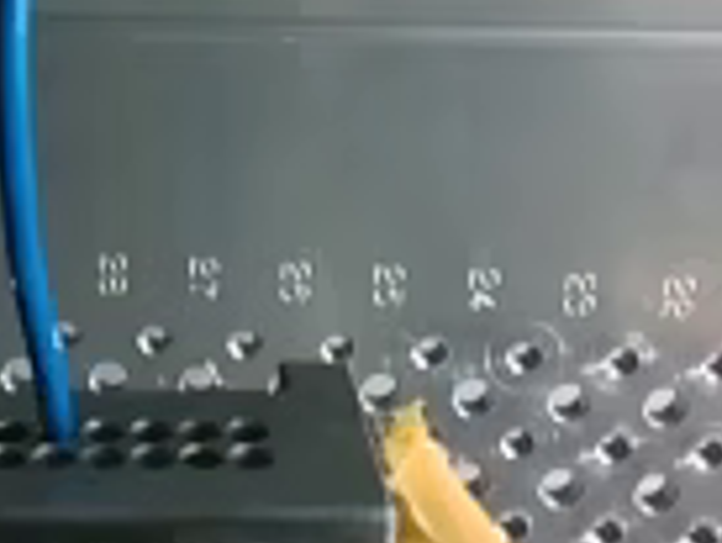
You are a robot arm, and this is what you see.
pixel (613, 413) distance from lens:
360 mm
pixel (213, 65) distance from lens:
334 mm
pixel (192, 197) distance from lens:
342 mm
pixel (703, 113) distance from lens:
344 mm
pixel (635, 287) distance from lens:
353 mm
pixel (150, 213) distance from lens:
342 mm
